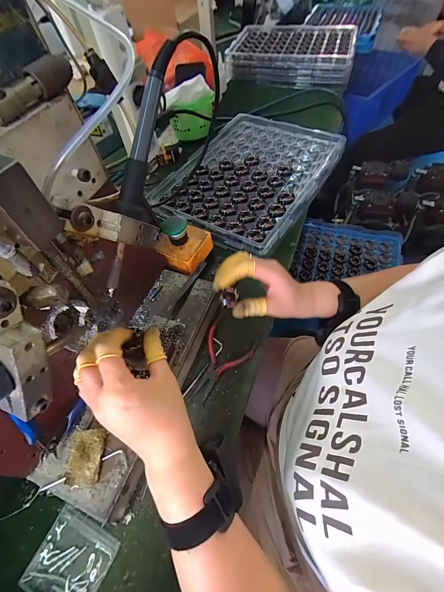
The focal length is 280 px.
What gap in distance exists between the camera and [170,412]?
250 mm

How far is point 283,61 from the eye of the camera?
0.814m

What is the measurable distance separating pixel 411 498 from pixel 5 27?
40.7 centimetres

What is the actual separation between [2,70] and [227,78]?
0.849 m

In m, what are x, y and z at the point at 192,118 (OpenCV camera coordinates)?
(-0.068, -0.409, 0.641)

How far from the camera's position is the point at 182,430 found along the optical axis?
25.1 cm

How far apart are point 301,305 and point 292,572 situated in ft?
1.223

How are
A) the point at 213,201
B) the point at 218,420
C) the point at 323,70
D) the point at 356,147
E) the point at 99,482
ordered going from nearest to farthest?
the point at 99,482 → the point at 218,420 → the point at 213,201 → the point at 323,70 → the point at 356,147

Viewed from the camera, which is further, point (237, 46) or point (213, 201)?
point (237, 46)

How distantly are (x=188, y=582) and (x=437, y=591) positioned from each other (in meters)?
0.178

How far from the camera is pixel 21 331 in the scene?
0.546 feet

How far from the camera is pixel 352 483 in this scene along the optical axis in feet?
0.704

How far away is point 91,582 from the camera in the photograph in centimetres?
28.0

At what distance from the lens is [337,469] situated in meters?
0.233

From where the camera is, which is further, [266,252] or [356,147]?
[356,147]

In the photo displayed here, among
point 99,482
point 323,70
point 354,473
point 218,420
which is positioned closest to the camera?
point 354,473

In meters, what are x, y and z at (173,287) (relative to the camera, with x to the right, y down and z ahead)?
(-0.072, -0.013, 0.411)

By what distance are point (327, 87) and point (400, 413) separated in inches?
35.37

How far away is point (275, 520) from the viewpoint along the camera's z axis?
0.426m

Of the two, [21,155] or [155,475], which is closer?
[21,155]

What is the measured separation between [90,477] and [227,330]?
0.237m

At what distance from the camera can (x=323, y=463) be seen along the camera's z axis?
0.248 meters

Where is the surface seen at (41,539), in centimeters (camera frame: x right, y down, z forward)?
(-19.7, 26.6, 30.4)
